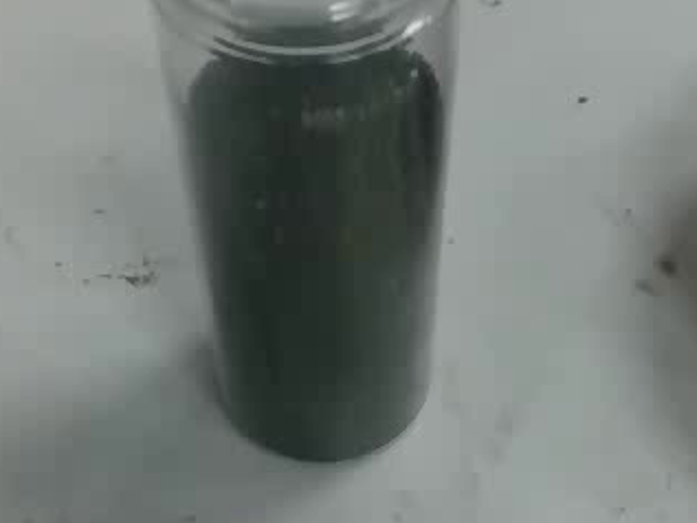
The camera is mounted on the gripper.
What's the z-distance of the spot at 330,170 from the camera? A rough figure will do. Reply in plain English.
Depth: 279 mm.
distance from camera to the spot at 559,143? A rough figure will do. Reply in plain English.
454 mm or so.
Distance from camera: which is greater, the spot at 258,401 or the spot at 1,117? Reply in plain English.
That's the spot at 1,117.
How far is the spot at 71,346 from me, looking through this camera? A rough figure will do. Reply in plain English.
It's roughly 406 mm from the lens.
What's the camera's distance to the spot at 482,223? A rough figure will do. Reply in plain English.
Maybe 433 mm.
